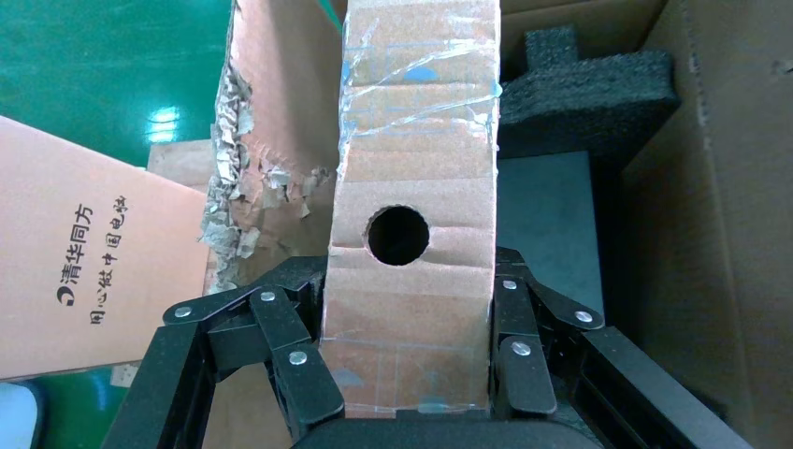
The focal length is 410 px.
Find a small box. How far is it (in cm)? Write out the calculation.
Position in the image: (411, 206)
Edges: (334, 207), (496, 210)
Apparent span = sqrt((496 - 334)**2 + (210 - 207)**2) = 162 px
Actual span ~ 5.1 cm
Depth = focal length * actual span / apparent span = 410 * 5.1 / 162 = 12.9 cm
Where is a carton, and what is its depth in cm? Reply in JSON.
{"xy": [711, 233], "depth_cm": 28.6}
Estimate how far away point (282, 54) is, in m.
0.267
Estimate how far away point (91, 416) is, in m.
1.165
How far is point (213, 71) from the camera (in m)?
1.294
